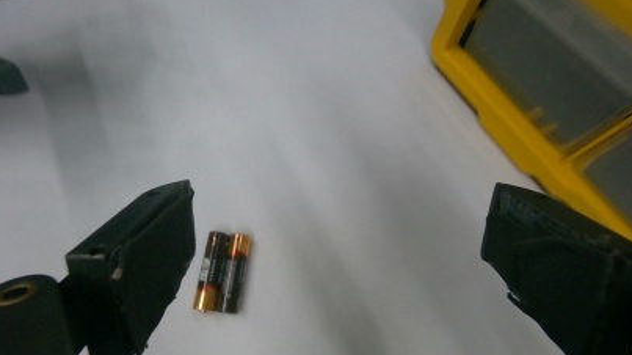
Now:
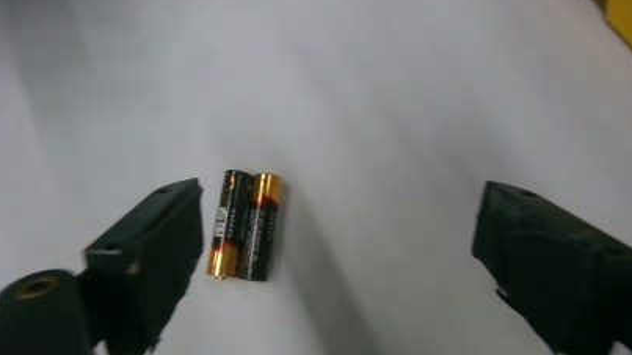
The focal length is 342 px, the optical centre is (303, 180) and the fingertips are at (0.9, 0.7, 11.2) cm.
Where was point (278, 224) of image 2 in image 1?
[247, 271]
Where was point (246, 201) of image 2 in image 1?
[224, 254]
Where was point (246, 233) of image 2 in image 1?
[223, 277]
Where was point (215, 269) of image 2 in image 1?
[199, 304]
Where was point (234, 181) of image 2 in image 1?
[215, 239]
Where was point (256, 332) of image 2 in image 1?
[228, 354]
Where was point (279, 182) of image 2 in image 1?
[248, 240]
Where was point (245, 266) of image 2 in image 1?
[221, 302]
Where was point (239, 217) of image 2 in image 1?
[218, 266]
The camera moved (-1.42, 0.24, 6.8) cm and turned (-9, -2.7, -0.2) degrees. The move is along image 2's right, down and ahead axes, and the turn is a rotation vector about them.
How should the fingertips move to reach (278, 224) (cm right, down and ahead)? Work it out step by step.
Same point in image 1: (247, 271)
Lens distortion: small
Without the rotation = (247, 271) rotated by (9, 2.7, 0.2) degrees = (265, 215)
Parallax in x = 265 - 278 = -13 px
Pixels from centre = 265 - 303 = -38 px
Depth = (focal length · move right - pixels from centre · move ahead) / parallax = (342 · (-1.42) - (-38) · 6.8) / (-13) = (-485.64 - (-258.4)) / (-13) = -227.24 / (-13) = 17.5 cm
Right of the camera = (x - centre x) · depth / focal length = (278 - 303) · 17.5 / 342 = -1.3 cm
Down from the camera = (y - centre y) · depth / focal length = (224 - 180) · 17.5 / 342 = 2.3 cm
Offset = (right, down, depth) - fingertips = (-1.3, 2.3, 17.5) - (0.9, 0.7, 11.2) = (-2.2, 1.6, 6.3) cm
Between the fingers? no
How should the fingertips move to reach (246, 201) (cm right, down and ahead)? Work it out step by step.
Same point in image 1: (224, 254)
Lens distortion: small
Without the rotation = (224, 254) rotated by (9, 2.7, 0.2) degrees = (242, 198)
Parallax in x = 242 - 246 = -4 px, too small to triangulate
Depth by eye ≈ 16.0 cm
Right of the camera = (x - centre x) · depth / focal length = (246 - 303) · 16.0 / 342 = -2.7 cm
Down from the camera = (y - centre y) · depth / focal length = (201 - 180) · 16.0 / 342 = 1.0 cm
Offset = (right, down, depth) - fingertips = (-2.7, 1.0, 16.0) - (0.9, 0.7, 11.2) = (-3.6, 0.3, 4.8) cm
Between the fingers? no
